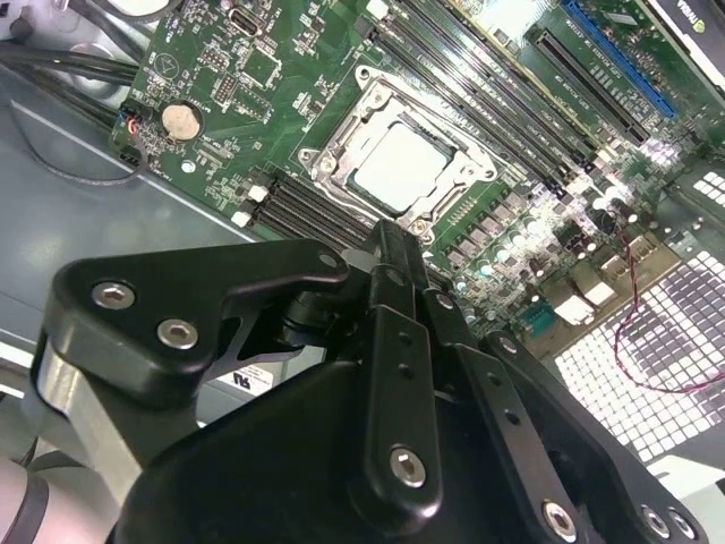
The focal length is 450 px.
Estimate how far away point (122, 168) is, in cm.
25.9
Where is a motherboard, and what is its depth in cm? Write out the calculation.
Location: (519, 130)
Endpoints: (152, 168), (687, 168)
Apparent span = 687 - 152 = 535 px
True span ≈ 32.6 cm
Distance = focal length × true span / apparent span = 450 × 32.6 / 535 = 27.4 cm
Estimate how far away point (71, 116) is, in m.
0.260
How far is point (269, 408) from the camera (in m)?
0.071
